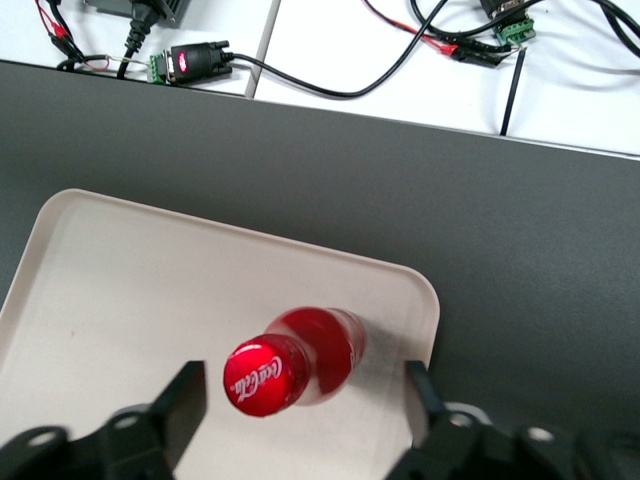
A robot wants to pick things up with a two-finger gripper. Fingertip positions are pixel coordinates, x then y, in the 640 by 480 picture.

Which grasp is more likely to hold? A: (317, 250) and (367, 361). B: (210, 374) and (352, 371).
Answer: B

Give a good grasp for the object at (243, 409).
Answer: [[256, 312], [305, 426]]

